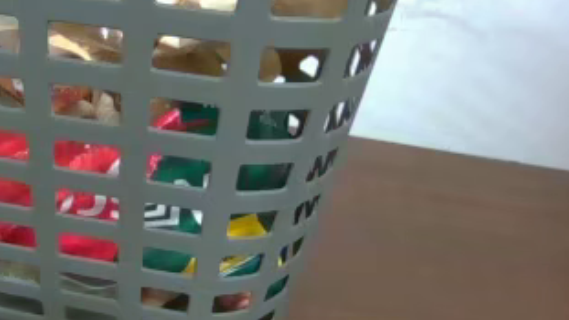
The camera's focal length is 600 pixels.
**Depth to the point at (4, 288), please. [inches] Leave out the unit.**
10.1

**How far does the point at (289, 273) lie from the point of view of this shot? [inches] Leave out the unit.**
11.2

**Which is closer to where the photo was taken from, the point at (368, 53) or the point at (463, 247)?**
point at (368, 53)

**Distance of the point at (332, 319) from the lens? [inches] Leave out the unit.**
14.8

**What's the z-distance of the point at (260, 203) from the camera? [inches] Leave out the unit.**
9.0

**Based on this photo, what's the distance between the point at (368, 53) and the point at (4, 288)? [inches] Leave out the unit.**
7.4

**Tell me if the point at (546, 15) is nearer to the camera than 50 inches. Answer yes or no.**
yes

